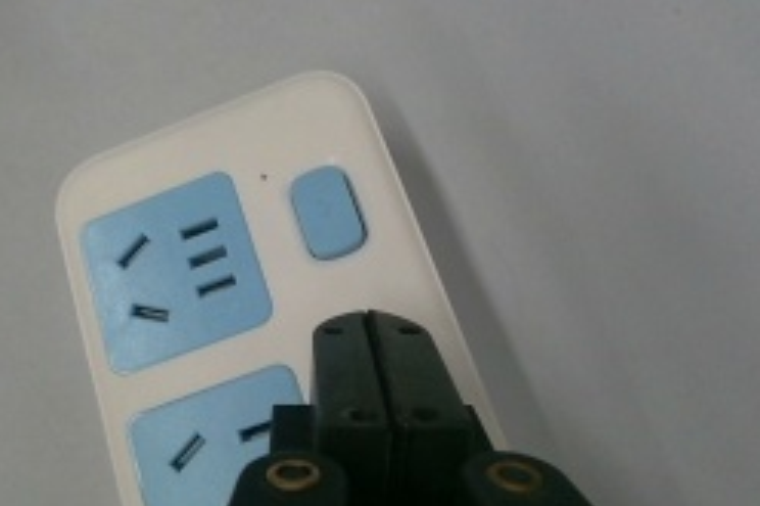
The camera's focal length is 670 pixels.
(1) I'd like to know the width of the blue switch button.
Solution: 0.012 m.
(2) Give me the depth of the blue switch button.
Solution: 0.129 m.
